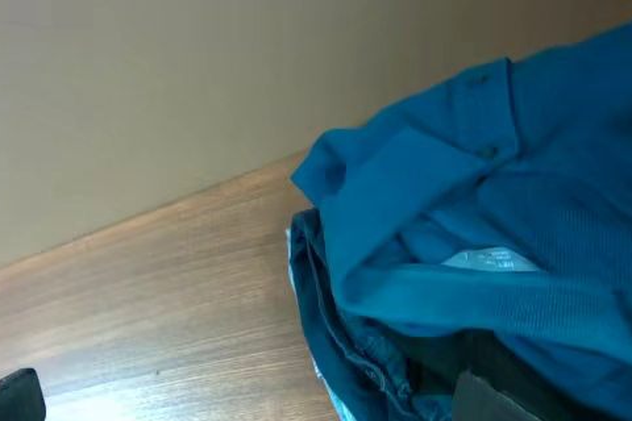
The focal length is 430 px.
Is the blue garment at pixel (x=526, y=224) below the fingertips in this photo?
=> no
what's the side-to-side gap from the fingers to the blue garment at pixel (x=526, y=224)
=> right by 14.3 cm
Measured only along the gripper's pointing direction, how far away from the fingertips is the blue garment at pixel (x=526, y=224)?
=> 13.9 cm
